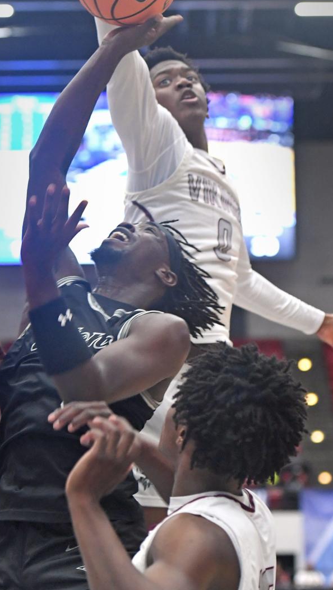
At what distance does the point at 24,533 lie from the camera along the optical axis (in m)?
2.49

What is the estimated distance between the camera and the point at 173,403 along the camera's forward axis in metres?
2.13

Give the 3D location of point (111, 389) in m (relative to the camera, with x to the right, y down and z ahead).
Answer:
(-0.13, 0.22, 2.38)

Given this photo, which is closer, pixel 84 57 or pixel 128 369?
pixel 128 369

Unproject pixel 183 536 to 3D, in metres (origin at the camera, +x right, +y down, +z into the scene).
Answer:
(0.03, 0.43, 1.85)

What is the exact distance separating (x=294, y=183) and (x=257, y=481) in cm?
1375

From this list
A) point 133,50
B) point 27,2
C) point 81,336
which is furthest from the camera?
point 27,2

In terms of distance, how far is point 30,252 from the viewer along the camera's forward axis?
2.26 meters

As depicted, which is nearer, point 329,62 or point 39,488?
point 39,488

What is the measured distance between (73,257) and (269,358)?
1.01 m

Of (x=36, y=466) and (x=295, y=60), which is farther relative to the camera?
(x=295, y=60)

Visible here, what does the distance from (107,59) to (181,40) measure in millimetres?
12935

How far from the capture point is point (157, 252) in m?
2.92

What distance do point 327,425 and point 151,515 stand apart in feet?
41.1

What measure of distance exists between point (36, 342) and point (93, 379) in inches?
5.9

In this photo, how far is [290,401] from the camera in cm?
211

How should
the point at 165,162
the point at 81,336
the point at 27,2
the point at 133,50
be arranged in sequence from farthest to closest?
the point at 27,2 > the point at 165,162 > the point at 133,50 > the point at 81,336

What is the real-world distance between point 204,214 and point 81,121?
3.53ft

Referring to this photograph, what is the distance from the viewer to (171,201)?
11.7ft

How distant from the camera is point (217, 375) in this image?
2.11m

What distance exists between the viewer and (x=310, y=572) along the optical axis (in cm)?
1202

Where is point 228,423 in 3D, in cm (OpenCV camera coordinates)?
(12, 25, 204)

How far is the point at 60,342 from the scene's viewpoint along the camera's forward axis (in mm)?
2277
